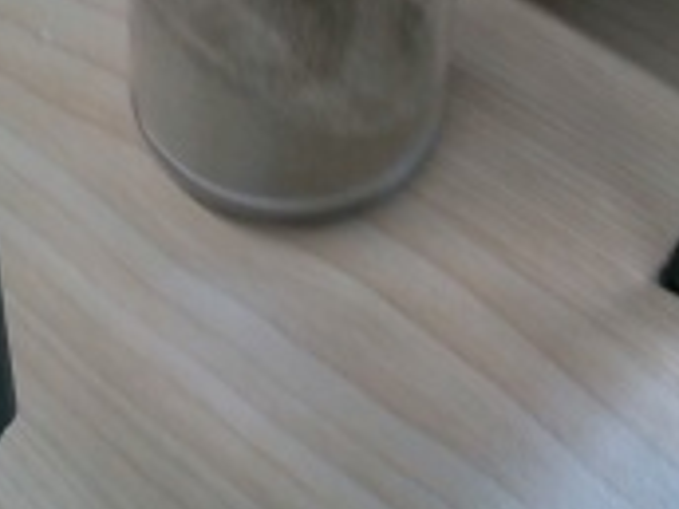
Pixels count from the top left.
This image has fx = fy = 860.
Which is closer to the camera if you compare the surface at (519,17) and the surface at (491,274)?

the surface at (491,274)

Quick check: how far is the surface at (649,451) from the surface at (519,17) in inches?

5 in

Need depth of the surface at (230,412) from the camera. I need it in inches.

6 in

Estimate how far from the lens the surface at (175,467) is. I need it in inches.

6 in

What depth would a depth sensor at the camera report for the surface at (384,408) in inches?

7 in

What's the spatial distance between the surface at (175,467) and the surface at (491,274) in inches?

3 in

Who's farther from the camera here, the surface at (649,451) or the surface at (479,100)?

the surface at (479,100)

